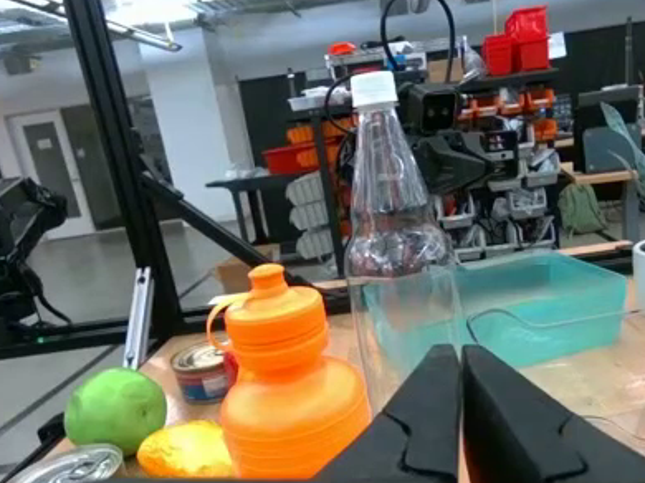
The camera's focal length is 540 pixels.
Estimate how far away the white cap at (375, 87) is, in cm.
38.6
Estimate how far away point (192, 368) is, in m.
0.556
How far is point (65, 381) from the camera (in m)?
2.572
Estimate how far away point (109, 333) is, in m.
0.793
